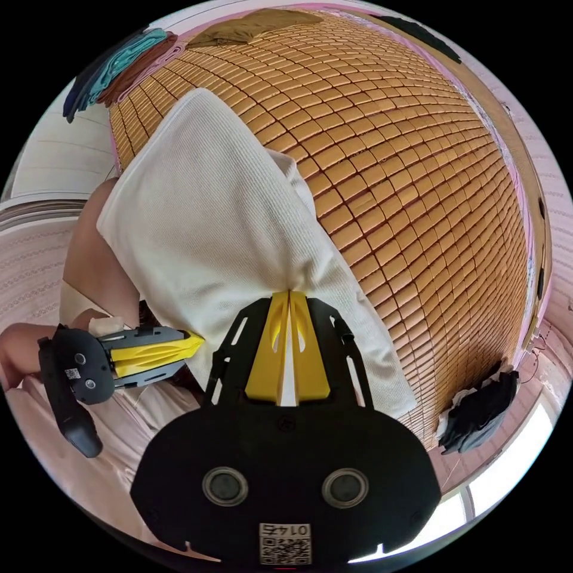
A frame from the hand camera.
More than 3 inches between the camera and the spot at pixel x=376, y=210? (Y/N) Y
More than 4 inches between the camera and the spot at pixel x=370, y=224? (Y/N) Y
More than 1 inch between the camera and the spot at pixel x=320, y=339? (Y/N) Y
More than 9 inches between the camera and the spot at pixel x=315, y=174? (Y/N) N
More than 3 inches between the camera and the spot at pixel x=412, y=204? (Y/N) Y
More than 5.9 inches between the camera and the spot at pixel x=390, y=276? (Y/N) Y
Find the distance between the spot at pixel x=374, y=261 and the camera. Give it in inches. Approximately 7.6 inches
